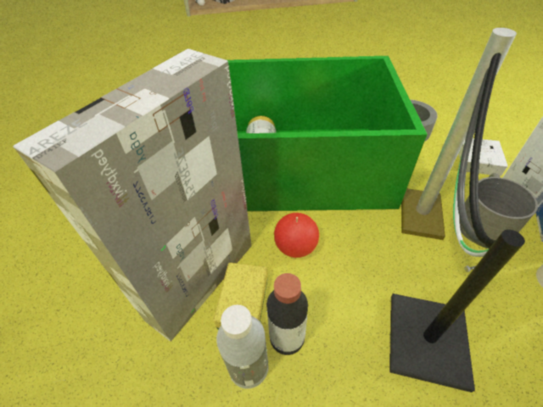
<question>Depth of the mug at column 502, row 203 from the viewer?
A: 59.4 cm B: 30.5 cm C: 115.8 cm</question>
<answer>A: 59.4 cm</answer>
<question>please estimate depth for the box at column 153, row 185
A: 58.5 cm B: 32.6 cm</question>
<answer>B: 32.6 cm</answer>
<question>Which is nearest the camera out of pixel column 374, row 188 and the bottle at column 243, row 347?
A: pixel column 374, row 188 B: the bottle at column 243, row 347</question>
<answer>B: the bottle at column 243, row 347</answer>
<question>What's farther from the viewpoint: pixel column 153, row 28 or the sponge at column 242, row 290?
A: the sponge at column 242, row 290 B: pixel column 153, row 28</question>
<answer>B: pixel column 153, row 28</answer>
